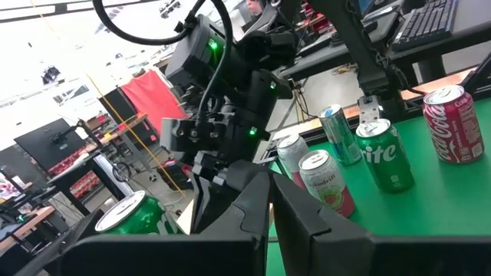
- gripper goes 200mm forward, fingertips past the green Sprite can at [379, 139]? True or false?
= false
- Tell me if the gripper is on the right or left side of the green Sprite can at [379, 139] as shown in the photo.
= left
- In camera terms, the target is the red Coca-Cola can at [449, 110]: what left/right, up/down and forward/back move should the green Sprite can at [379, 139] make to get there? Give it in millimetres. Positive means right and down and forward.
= [99, -44, -19]
